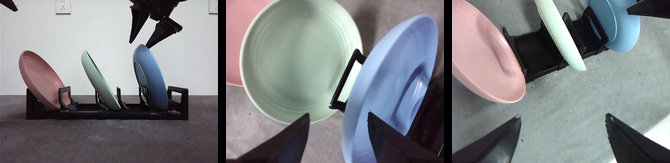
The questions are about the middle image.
how far do the fingers have to go forward to get to the green plate @ column 299, row 61
(1) 14 cm
(2) 8 cm
(3) 4 cm
1
The green plate @ column 299, row 61 is on the left or the right of the end effector?
(1) left
(2) right
1
To point directly at the green plate @ column 299, row 61, which way does the arm need to shift in the wrist camera view, upward or downward?
(1) up
(2) down
1
